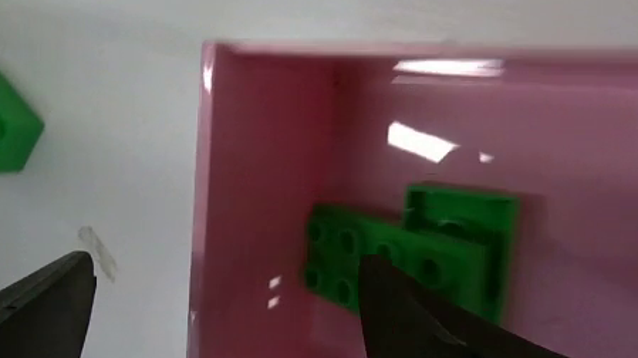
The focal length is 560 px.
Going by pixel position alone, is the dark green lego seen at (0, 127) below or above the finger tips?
above
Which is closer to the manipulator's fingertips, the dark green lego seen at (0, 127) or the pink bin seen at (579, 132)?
the pink bin
